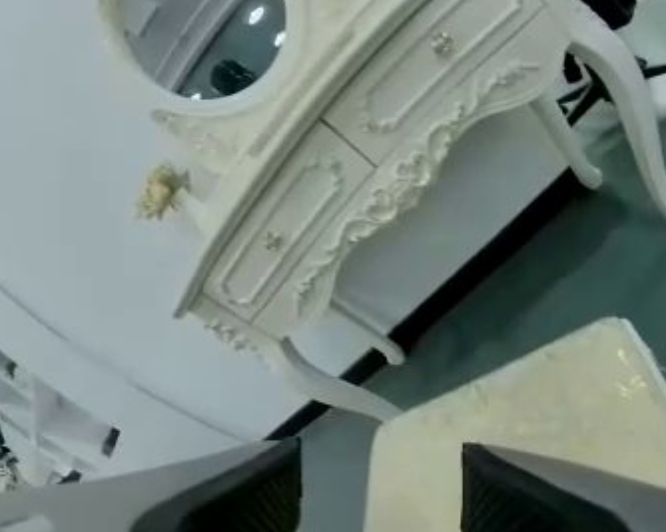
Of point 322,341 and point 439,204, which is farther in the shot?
point 322,341

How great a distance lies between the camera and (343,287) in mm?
1053

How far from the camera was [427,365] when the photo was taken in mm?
991

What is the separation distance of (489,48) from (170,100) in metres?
0.829

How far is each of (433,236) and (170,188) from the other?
2.655ft

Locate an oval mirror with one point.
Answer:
(202,14)

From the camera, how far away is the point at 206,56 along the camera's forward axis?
770 mm

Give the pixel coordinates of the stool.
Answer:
(537,437)

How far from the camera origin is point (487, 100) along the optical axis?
41.2 centimetres

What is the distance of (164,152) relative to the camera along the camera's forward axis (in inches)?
34.56

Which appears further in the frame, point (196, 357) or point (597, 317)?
point (196, 357)

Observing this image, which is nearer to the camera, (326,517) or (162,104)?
(162,104)

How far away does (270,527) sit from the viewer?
0.225ft

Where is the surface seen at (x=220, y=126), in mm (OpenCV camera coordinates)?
(-322, -395, 824)

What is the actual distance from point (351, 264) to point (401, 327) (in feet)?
1.060

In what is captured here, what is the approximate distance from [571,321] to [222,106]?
3.632 ft

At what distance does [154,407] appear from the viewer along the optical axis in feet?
4.449

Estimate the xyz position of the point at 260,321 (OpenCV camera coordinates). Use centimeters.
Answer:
(-15.2, 11.3, 61.8)

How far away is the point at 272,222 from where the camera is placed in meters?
0.523
